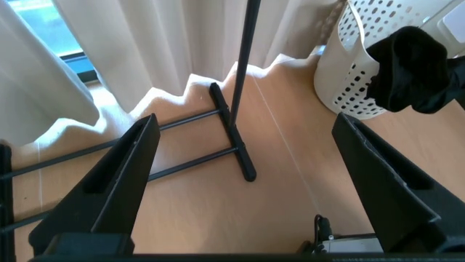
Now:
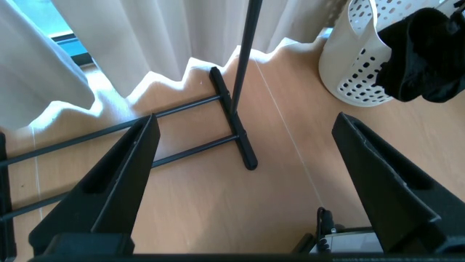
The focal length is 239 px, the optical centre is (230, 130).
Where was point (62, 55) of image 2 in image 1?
[69, 72]
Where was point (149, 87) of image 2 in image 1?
[151, 103]
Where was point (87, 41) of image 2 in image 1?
[94, 55]
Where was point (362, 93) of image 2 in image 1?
[355, 106]
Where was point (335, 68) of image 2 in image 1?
[329, 83]
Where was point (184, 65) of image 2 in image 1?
[185, 81]
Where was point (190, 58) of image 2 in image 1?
[191, 74]
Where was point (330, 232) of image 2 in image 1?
[328, 239]
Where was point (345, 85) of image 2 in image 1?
[339, 98]
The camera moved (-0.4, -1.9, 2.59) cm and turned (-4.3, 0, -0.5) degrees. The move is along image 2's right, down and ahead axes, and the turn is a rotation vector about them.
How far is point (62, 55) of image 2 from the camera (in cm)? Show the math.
Match in image 1: (69, 72)
Lens distortion: small
With the camera's turn undone = (69, 72) rotated by (4.3, 0, 0.5) degrees = (66, 51)
Parallax in x = 66 − 62 = 4 px, too small to triangulate
Depth by eye ≈ 62.5 cm
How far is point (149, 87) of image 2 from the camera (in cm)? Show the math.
Match in image 1: (151, 103)
Lens distortion: small
With the camera's turn undone = (151, 103) rotated by (4.3, 0, 0.5) degrees = (150, 84)
Parallax in y = 84 − 87 = -3 px, too small to triangulate
Depth by eye ≈ 87.7 cm
